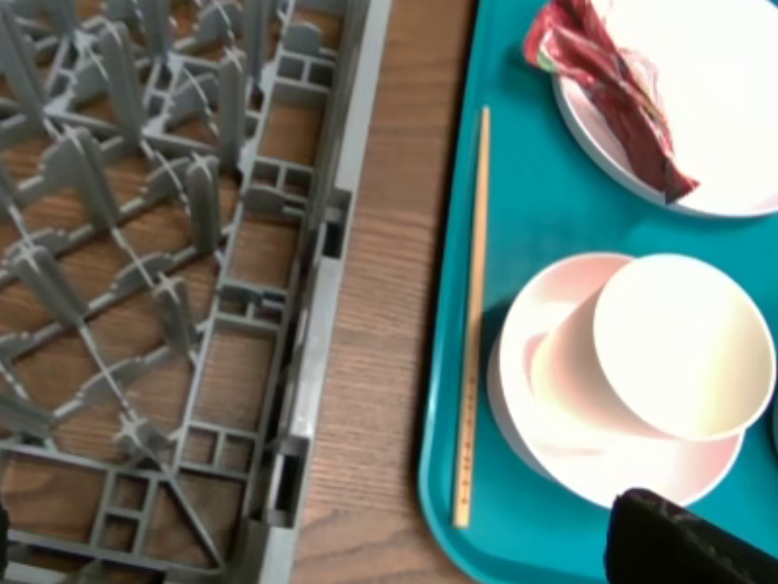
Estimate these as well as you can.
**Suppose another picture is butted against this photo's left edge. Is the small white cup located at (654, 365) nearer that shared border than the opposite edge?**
no

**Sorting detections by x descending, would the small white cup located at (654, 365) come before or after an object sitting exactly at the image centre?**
before

